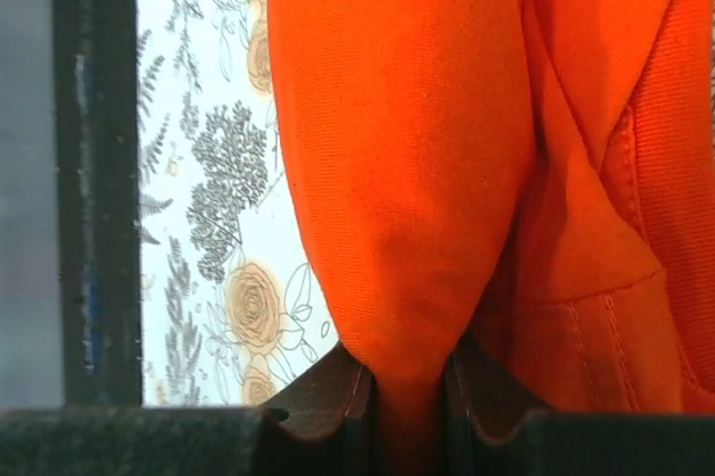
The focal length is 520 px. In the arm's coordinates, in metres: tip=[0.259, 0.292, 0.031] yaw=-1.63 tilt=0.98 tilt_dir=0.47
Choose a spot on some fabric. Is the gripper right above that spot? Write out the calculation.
Fabric: pixel (492, 90)
Going straight down, the gripper lands at: (448, 310)
Gap right in the image ≈ 0.039 m
Gap up in the image ≈ 0.054 m
Image right, in the arm's axes = (cos(yaw), sin(yaw)) = (cos(-1.63), sin(-1.63)) = (-0.059, -0.998)
Image up, in the arm's axes = (-sin(yaw), cos(yaw)) = (0.998, -0.059)
Move = gap right × image right + gap up × image up = 0.039 × (-0.059, -0.998) + 0.054 × (0.998, -0.059) = (0.052, -0.042) m
Target = tip + move = (0.259, 0.292) + (0.052, -0.042) = (0.311, 0.250) m
Distance to move = √(0.052² + (-0.042)²) = 0.067 m
Lined up (within 0.02 m)? 0.067 ≥ 0.02, so no
